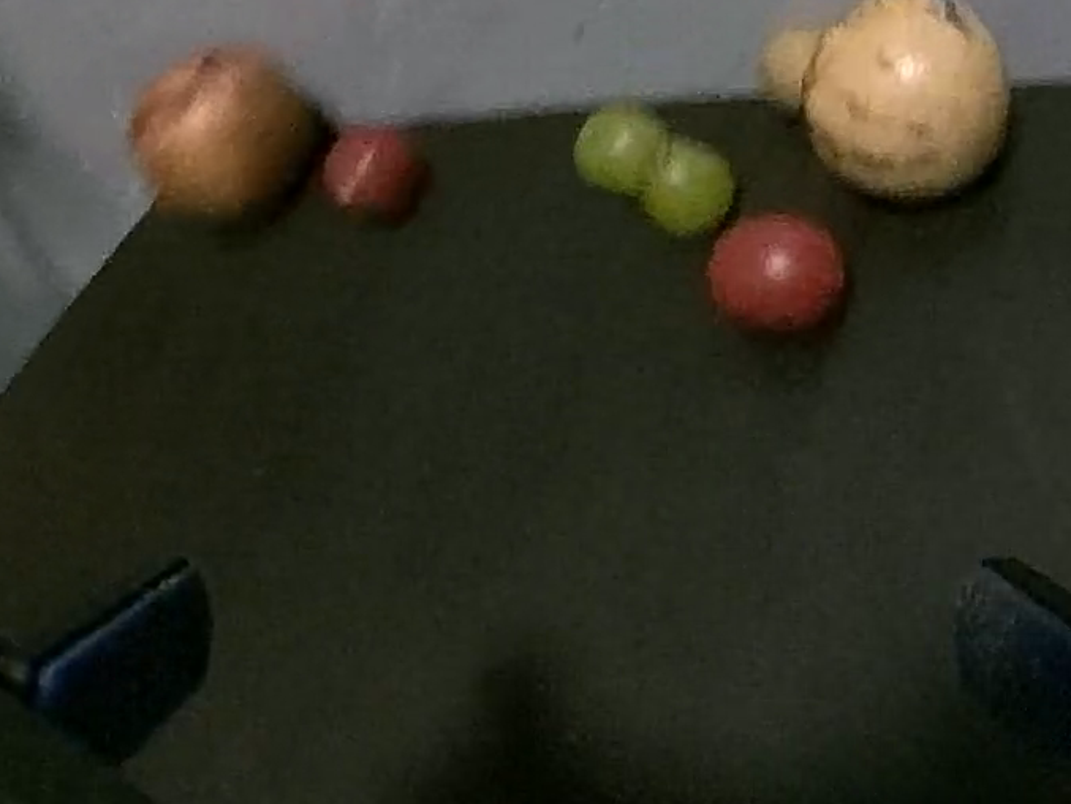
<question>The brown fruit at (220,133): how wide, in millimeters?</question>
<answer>The real-world width of the brown fruit at (220,133) is close to 68 mm.</answer>
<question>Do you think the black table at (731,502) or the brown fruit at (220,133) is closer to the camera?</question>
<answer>For the black table at (731,502) versus the brown fruit at (220,133), closer to the camera is the black table.</answer>
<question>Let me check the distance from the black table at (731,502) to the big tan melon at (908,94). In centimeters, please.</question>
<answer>The Euclidean distance from the black table at (731,502) to the big tan melon at (908,94) measures 10.0 cm.</answer>
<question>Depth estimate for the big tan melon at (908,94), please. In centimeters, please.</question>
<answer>The big tan melon at (908,94) lies at roughly 25.7 cm from the camera.</answer>
